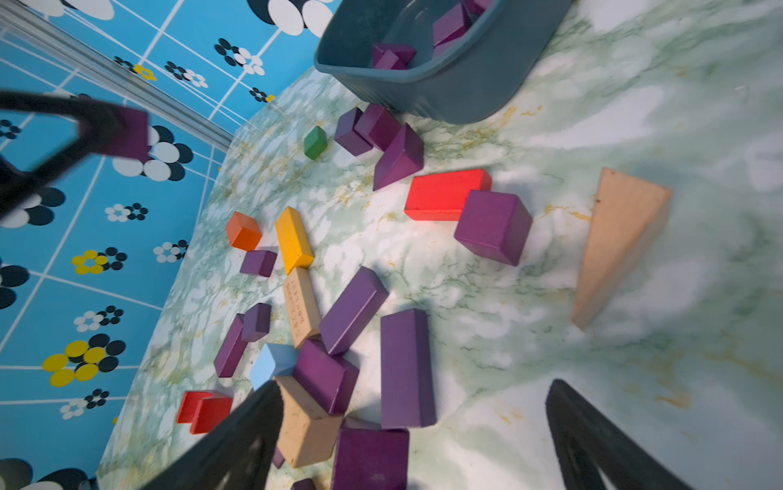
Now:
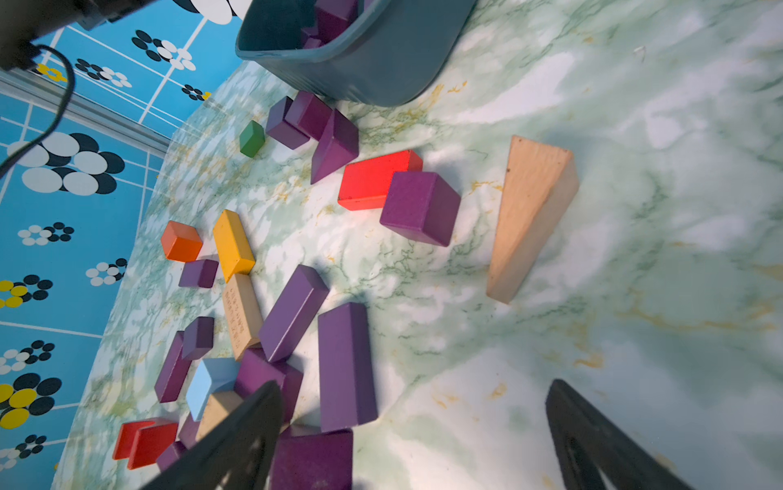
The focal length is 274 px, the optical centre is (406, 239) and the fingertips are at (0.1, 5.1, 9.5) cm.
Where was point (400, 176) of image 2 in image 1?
[478, 195]
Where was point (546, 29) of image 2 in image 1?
[633, 61]
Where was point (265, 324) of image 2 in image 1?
[325, 318]
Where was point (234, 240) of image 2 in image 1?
[296, 235]
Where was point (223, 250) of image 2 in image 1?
[284, 243]
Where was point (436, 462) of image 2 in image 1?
[498, 475]
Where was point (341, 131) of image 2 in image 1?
[410, 144]
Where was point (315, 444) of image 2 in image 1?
[375, 438]
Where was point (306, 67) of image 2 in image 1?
[385, 85]
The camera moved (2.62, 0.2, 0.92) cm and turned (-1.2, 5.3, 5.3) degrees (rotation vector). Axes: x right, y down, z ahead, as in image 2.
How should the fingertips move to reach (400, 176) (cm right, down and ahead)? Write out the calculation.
Match in image 1: (478, 195)
Lens distortion: small
Corrected for the turn = (478, 195) rotated by (1.2, -5.3, -5.3) degrees = (447, 185)
Disparity in x = 447 − 400 = 47 px
Pixels from centre = 447 − 406 = 41 px
Depth = (focal length × move right − pixels from centre × move ahead) / disparity = (274 × 2.62 − 41 × 0.92) / 47 = (717.88 − 37.72) / 47 = 680.16 / 47 = 14.5 cm
Right of the camera ≈ -0.3 cm
Down from the camera ≈ -3.1 cm
From the fingertips = (right, down, depth) − fingertips = (-0.3, -3.1, 14.5) − (0.1, 5.1, 9.5) = (-0.4, -8.2, 5.0) cm
Between the fingers? no
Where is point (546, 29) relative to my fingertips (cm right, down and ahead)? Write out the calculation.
Match in image 1: (633, 61)
Lens distortion: small
Corrected for the turn = (633, 61) rotated by (1.2, -5.3, -5.3) degrees = (580, 47)
Disparity in x = 580 − 546 = 34 px
Pixels from centre = 580 − 406 = 174 px
Depth = (focal length × move right − pixels from centre × move ahead) / disparity = (274 × 2.62 − 174 × 0.92) / 34 = (717.88 − 160.08) / 34 = 557.8 / 34 = 16.4 cm
Right of the camera ≈ 8.3 cm
Down from the camera ≈ -11.8 cm
From the fingertips = (right, down, depth) − fingertips = (8.3, -11.8, 16.4) − (0.1, 5.1, 9.5) = (8.2, -16.9, 6.9) cm
Between the fingers? no
